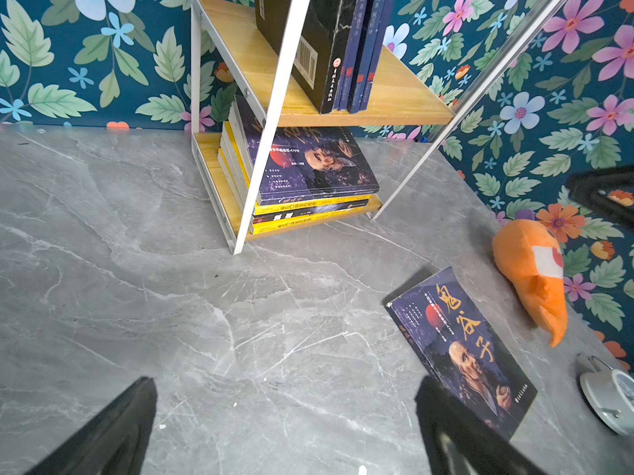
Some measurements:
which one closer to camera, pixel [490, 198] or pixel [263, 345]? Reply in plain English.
Pretty sure it's pixel [263, 345].

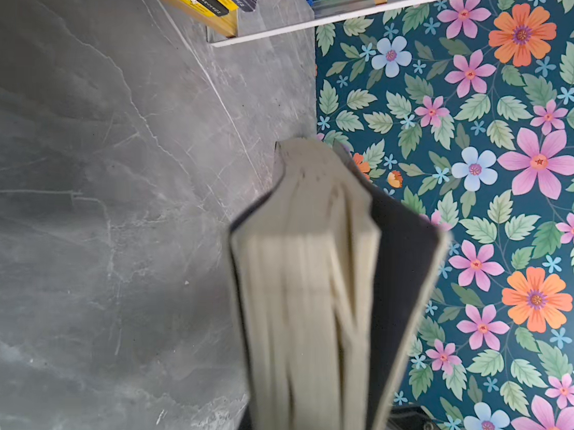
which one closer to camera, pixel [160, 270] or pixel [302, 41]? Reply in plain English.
Pretty sure it's pixel [160, 270].

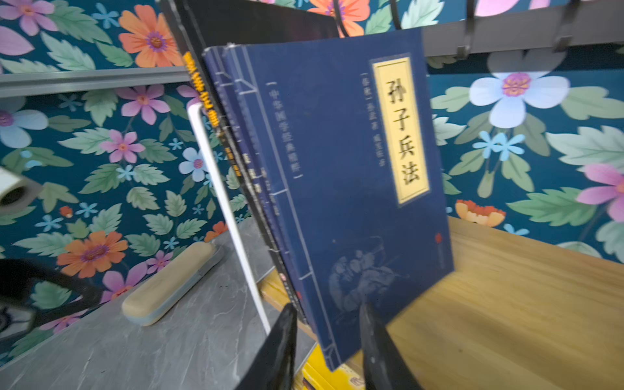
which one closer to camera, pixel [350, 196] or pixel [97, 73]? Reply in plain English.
Pretty sure it's pixel [350, 196].

